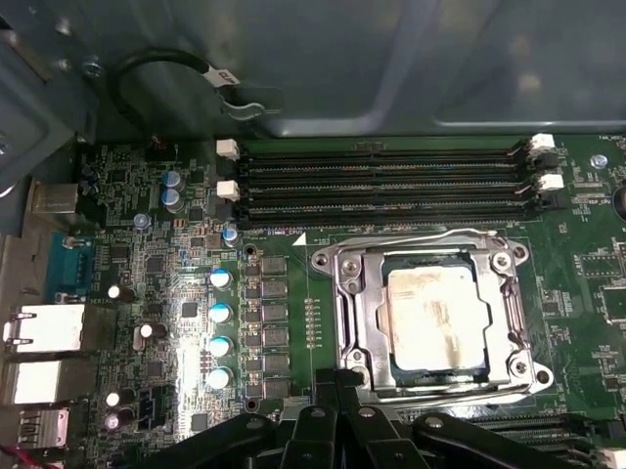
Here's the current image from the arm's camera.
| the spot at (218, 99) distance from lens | 6 inches |
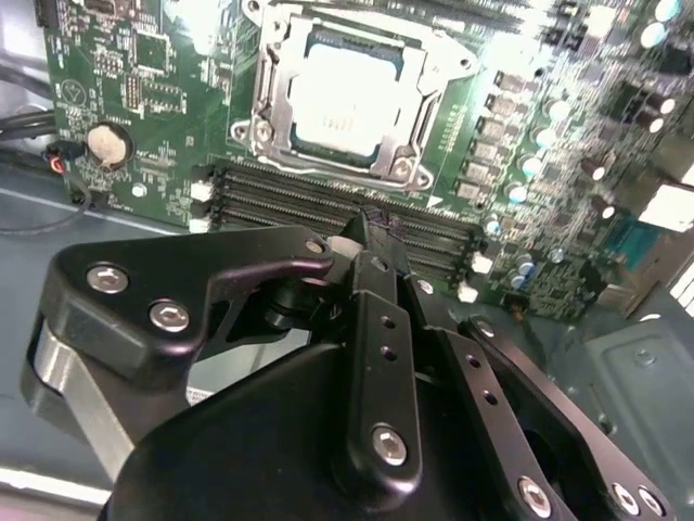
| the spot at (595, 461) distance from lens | 3 inches |
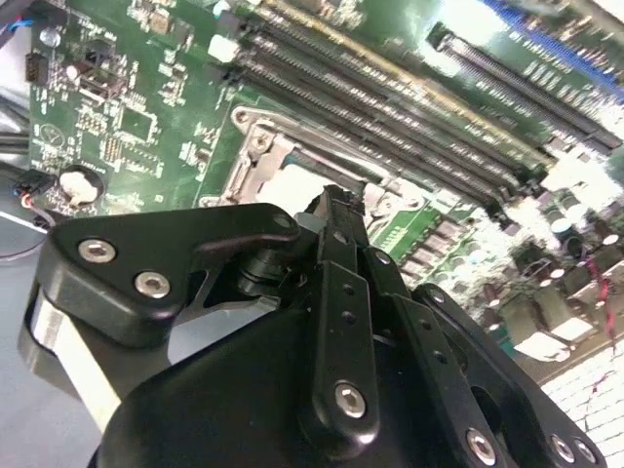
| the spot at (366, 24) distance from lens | 6 inches |
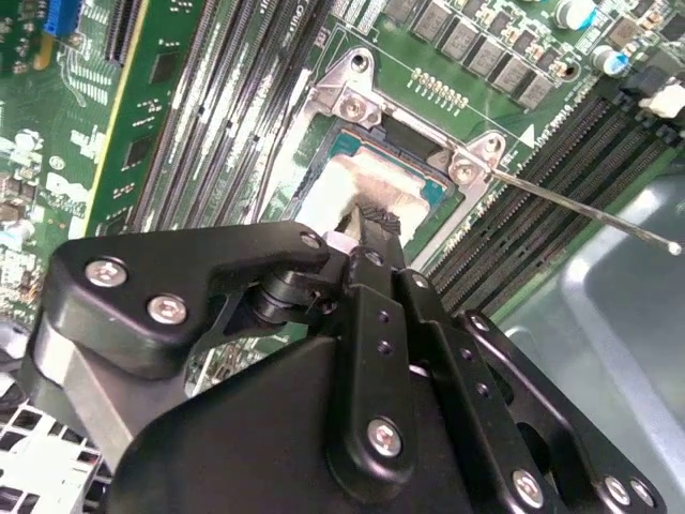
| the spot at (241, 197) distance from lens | 7 inches |
